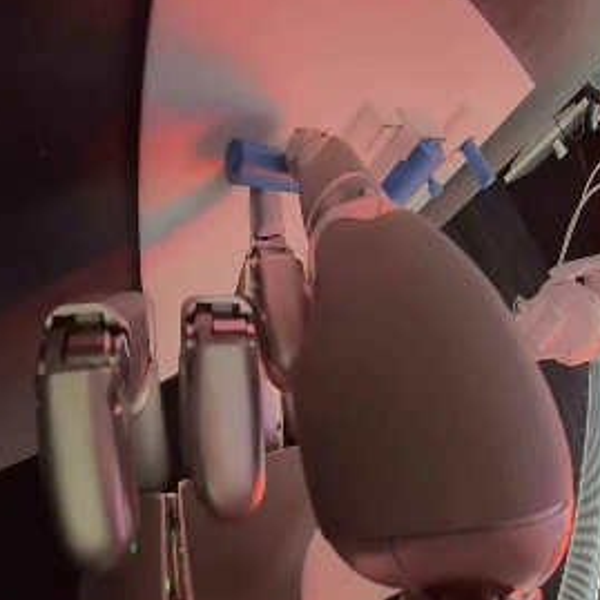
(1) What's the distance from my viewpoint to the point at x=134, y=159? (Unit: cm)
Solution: Roughly 9.8 cm.
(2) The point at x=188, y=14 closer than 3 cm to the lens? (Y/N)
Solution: N
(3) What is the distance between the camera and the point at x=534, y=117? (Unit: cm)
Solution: It's about 37.6 cm away.
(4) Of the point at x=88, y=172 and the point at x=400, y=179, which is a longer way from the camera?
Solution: The point at x=400, y=179 is the more distant one.
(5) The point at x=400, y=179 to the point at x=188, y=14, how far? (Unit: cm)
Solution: Roughly 15.5 cm.
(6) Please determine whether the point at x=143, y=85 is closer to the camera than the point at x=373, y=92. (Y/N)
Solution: Y
